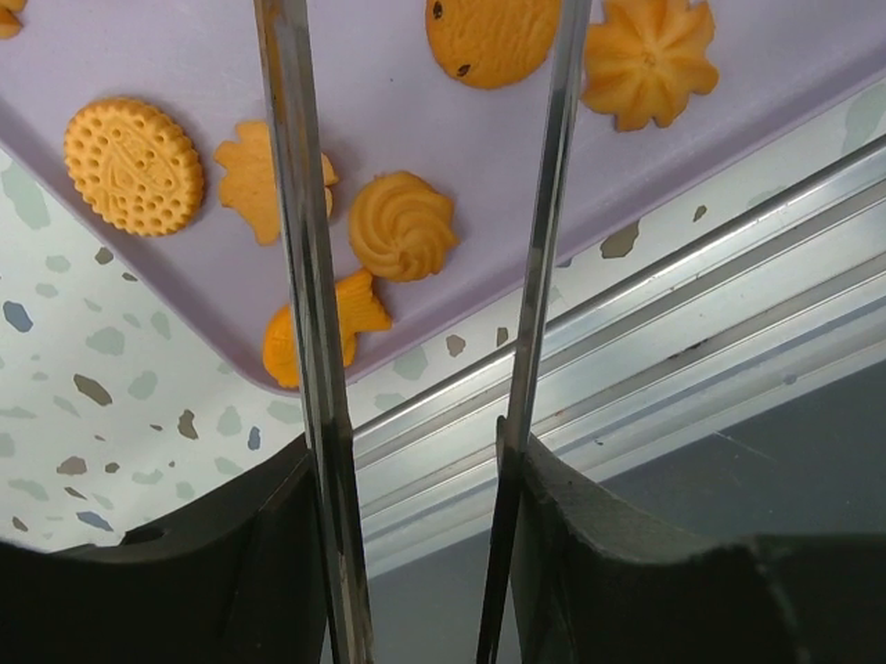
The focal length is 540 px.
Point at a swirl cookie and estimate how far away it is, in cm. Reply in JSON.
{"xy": [402, 234], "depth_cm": 19.4}
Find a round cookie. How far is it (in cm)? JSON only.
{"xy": [487, 42], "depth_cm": 16.5}
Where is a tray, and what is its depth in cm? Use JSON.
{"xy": [789, 56], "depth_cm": 16.9}
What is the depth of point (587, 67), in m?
0.172
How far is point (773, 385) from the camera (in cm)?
23.2
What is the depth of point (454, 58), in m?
0.169
